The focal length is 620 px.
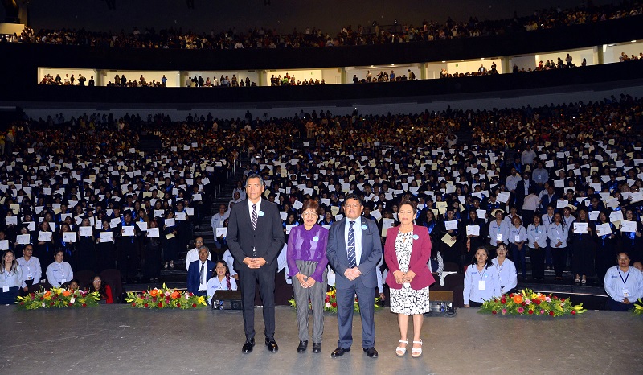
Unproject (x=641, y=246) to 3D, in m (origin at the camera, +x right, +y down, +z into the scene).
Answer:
(6.95, 1.28, 13.54)

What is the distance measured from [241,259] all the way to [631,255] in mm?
10034

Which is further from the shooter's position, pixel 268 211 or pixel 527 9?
pixel 527 9

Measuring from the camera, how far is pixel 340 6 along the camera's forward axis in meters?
43.2

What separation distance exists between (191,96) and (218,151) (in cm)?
1196

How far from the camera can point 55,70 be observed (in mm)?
38906

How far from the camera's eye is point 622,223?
13320mm

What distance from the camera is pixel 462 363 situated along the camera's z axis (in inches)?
252

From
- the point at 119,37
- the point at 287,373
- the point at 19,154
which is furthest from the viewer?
the point at 119,37

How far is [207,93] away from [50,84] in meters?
8.68

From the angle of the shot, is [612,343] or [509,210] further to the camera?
[509,210]

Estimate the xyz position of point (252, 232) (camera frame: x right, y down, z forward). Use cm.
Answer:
(-79, 52, 722)

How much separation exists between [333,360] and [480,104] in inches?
1305

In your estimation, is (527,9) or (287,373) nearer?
(287,373)

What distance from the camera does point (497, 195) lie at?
16406mm

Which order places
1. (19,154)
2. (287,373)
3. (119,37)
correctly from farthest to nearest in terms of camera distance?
(119,37)
(19,154)
(287,373)

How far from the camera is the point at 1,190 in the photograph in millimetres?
19344

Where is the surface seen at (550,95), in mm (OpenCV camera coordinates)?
(13359, -5357, 36344)

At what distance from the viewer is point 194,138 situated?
2969cm

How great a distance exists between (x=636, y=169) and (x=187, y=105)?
90.0 feet

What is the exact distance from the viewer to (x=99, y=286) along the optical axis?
11195mm

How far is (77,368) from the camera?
6340 mm

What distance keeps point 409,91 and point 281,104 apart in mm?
7934
